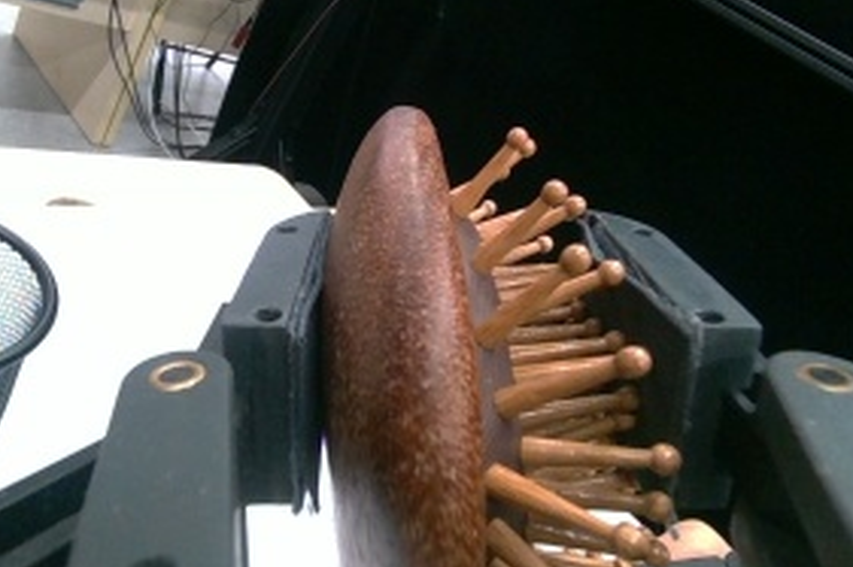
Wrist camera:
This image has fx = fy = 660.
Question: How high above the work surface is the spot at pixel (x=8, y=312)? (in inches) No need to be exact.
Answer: 3

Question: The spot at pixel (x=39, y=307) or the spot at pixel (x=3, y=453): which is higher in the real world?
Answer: spot at pixel (x=39, y=307)

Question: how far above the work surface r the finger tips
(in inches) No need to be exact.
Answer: 9

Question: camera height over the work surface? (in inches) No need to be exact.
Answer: 11

